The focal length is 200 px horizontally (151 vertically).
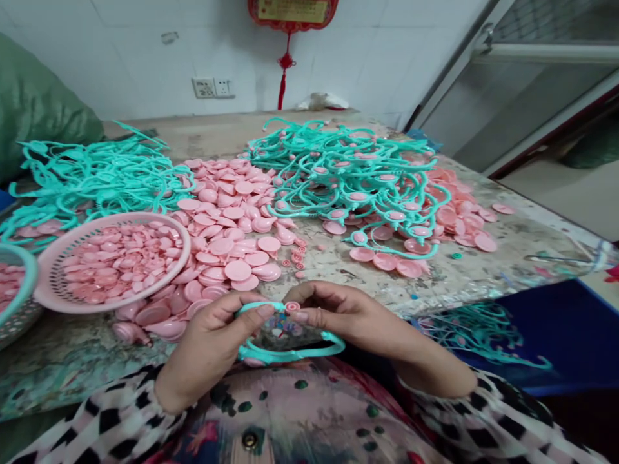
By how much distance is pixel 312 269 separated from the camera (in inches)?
15.64

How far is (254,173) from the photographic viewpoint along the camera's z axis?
535mm

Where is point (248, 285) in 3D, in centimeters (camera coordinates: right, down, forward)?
(-10.4, 11.9, 32.7)

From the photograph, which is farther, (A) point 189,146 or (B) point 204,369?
(A) point 189,146

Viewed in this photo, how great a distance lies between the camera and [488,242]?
1.740 ft

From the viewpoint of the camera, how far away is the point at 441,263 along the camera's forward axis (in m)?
0.470

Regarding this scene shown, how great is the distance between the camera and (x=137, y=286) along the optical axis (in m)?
0.254

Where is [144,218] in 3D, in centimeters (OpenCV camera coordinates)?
(-30.1, -3.3, 31.6)

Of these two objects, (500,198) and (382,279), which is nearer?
(382,279)

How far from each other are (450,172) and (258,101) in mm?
929

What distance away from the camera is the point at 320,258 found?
1.386 ft

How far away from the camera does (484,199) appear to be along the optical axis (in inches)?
26.05

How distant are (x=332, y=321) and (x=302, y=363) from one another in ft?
0.502

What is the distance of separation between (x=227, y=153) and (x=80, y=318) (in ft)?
2.256

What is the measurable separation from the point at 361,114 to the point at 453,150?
1.166 m

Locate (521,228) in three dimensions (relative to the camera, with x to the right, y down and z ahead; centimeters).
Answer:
(48.2, -1.1, 60.2)

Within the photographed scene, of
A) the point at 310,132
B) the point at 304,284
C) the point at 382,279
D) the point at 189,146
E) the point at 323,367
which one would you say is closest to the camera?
the point at 304,284

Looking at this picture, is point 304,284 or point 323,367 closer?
point 304,284

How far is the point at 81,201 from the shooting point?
37.0 cm

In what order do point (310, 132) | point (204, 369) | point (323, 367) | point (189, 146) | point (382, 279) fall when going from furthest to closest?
1. point (189, 146)
2. point (310, 132)
3. point (382, 279)
4. point (323, 367)
5. point (204, 369)

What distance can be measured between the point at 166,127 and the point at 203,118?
19.8 cm

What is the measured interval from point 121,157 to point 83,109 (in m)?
0.243

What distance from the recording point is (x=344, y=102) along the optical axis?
1103 millimetres
